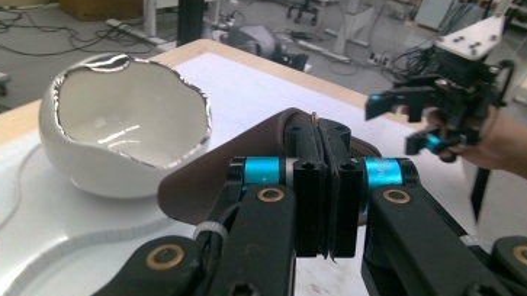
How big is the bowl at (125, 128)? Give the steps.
Physical size ≈ 12.5 cm
Opposite edges: (125, 54), (125, 198)
Size in the image = 198 − 54 = 144 px
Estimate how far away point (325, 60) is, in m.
2.65
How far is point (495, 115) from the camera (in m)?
0.35
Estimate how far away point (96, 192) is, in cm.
25.4
